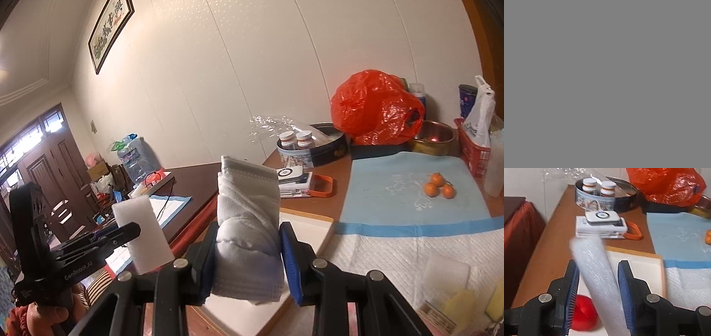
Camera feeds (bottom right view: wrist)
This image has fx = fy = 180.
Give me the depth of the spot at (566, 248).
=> About 18.1 in
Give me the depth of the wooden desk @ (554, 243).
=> About 18.3 in
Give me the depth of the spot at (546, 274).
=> About 15.0 in
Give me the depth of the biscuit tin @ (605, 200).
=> About 23.4 in
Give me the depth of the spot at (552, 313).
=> About 3.0 in
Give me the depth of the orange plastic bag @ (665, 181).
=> About 23.4 in
